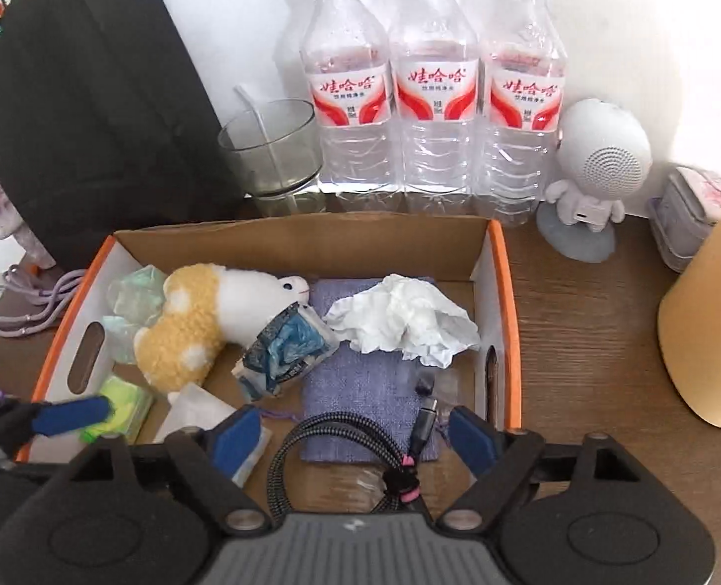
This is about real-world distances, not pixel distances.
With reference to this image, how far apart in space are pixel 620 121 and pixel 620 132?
1.1 centimetres

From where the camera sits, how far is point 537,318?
0.26 metres

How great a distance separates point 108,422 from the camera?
225 millimetres

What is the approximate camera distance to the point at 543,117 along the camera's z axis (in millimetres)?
212

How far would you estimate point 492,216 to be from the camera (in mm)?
303

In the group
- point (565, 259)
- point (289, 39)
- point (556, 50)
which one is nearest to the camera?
point (556, 50)

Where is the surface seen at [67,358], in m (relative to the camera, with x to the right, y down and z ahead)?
(-0.238, 0.048, 0.227)

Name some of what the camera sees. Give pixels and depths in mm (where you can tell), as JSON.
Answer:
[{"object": "purple cloth pouch", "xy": [364, 388], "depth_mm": 227}, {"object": "blue wrapper", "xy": [290, 349], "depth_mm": 212}, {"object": "crumpled tissue", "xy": [403, 319], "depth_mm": 221}, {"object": "glass", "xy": [270, 150]}, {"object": "tan cylinder", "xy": [706, 314]}, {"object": "coiled braided cable", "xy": [334, 443]}]

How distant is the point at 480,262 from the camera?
247 mm

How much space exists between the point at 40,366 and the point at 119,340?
0.614ft

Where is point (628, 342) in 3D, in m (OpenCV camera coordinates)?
(0.209, 0.034, 0.231)

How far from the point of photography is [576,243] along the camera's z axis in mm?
284

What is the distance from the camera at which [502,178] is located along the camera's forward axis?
0.27m

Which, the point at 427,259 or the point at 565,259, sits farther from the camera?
the point at 565,259

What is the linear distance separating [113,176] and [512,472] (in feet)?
1.03

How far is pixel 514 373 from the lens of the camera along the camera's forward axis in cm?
16.3

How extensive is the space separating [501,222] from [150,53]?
32.6 cm

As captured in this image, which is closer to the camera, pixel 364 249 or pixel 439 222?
pixel 439 222
